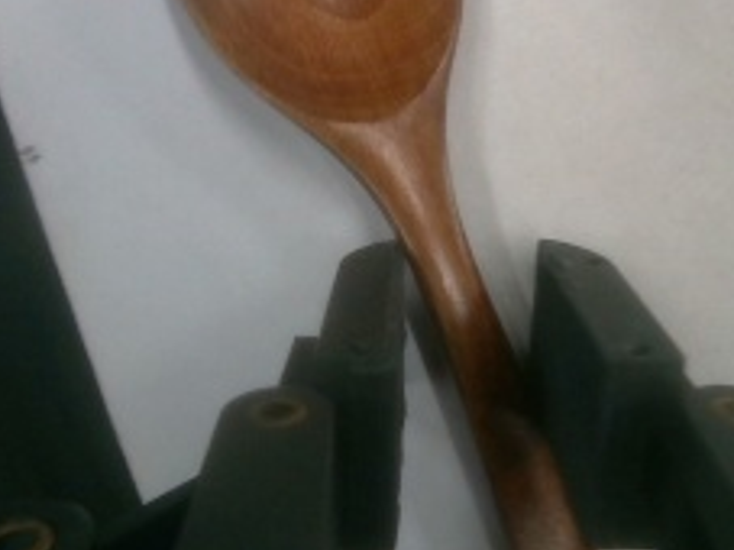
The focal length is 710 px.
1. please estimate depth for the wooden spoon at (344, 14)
About 0.087 m.
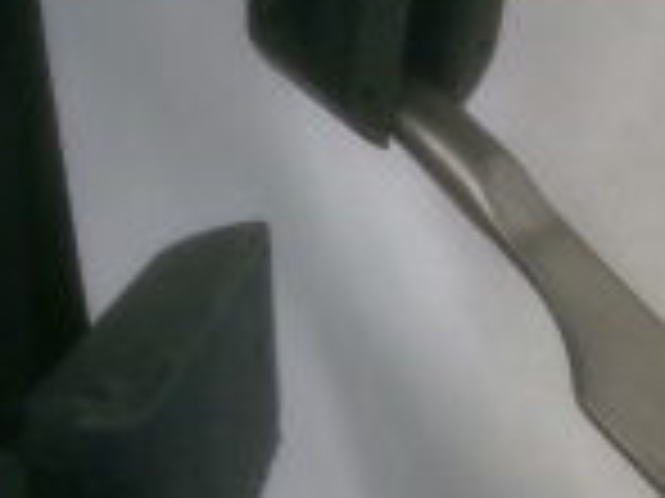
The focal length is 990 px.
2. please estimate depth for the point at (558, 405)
About 0.182 m.
